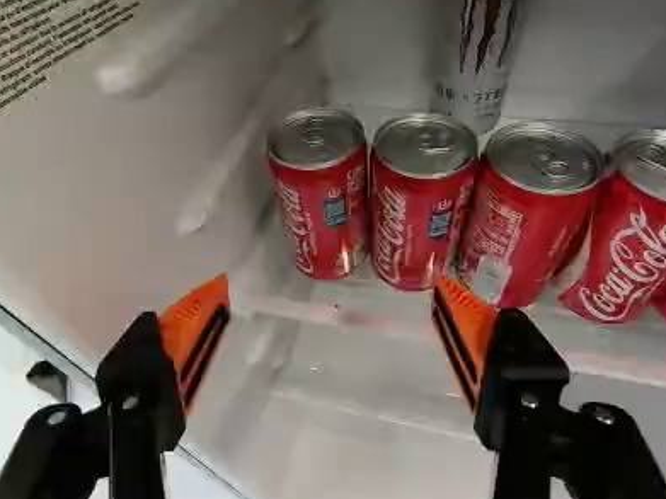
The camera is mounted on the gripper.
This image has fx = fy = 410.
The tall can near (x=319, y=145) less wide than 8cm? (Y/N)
Y
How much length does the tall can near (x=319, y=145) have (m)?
0.11m
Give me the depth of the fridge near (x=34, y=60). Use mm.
128mm
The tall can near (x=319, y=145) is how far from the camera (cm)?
22cm
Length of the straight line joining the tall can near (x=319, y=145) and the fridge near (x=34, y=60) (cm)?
13cm
